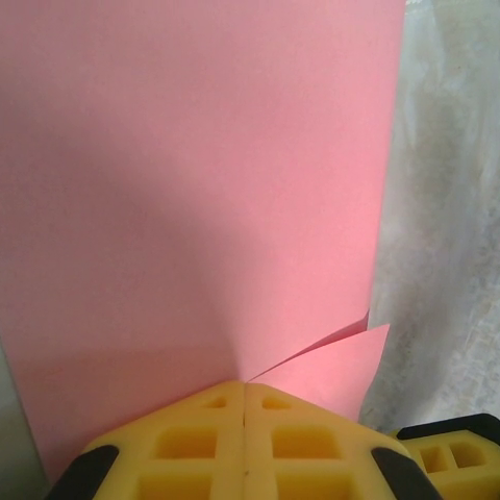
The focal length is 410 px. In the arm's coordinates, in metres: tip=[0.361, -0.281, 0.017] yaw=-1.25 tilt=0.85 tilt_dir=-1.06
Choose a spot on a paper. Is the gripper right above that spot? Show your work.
Paper: pixel (175, 188)
Where the gripper would land: (238, 399)
Offset right in the picture: about -0.015 m
Offset up in the picture: about 0.051 m
Picture right, in the arm's axes = (cos(yaw), sin(yaw)) = (cos(-1.25), sin(-1.25)) = (0.315, -0.949)
Picture up, in the arm's axes = (-sin(yaw), cos(yaw)) = (0.949, 0.315)
Move = offset right * picture right + offset up * picture up = -0.015 * (0.315, -0.949) + 0.051 * (0.949, 0.315) = (0.044, 0.030) m
Target = tip + move = (0.361, -0.281) + (0.044, 0.030) = (0.405, -0.251) m
Length of the move = sqrt(0.044^2 + 0.030^2) = 0.053 m
Lined up (within 0.02 m)? 0.053 >= 0.02, so no
